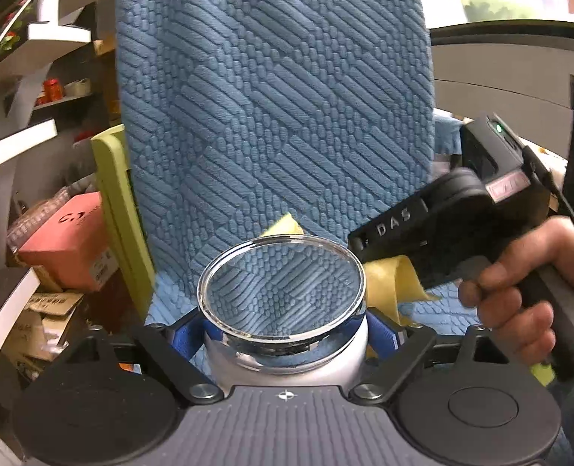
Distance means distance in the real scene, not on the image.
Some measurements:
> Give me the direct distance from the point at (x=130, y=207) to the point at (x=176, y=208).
18.8 cm.
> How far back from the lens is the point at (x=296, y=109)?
25.4 cm.
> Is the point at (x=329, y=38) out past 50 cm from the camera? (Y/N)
N.
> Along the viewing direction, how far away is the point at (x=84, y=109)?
139.7 cm.
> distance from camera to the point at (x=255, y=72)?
23.5 cm.
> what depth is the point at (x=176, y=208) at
27.2 cm.
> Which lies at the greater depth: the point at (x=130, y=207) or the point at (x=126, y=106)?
The point at (x=130, y=207).
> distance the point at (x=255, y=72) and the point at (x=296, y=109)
5.4 cm.
